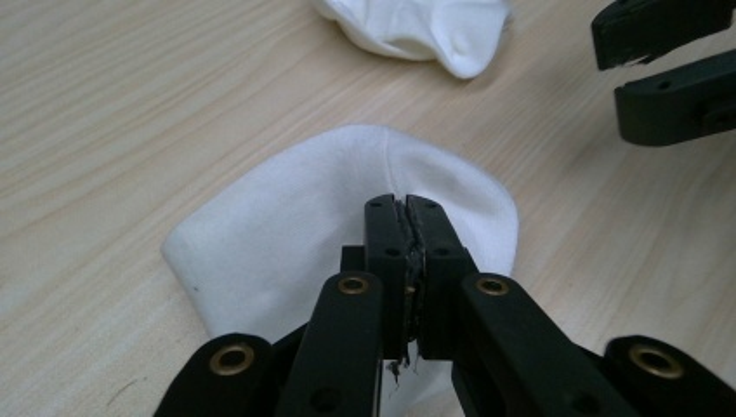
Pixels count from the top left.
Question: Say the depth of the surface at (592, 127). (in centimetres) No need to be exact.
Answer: 18 cm

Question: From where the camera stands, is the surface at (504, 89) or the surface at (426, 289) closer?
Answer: the surface at (426, 289)

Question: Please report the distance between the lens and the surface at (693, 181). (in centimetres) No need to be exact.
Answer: 17 cm

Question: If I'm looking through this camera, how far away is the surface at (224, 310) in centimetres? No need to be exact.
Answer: 10 cm

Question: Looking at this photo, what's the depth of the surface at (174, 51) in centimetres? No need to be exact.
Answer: 18 cm

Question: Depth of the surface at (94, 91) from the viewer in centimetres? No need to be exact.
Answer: 17 cm

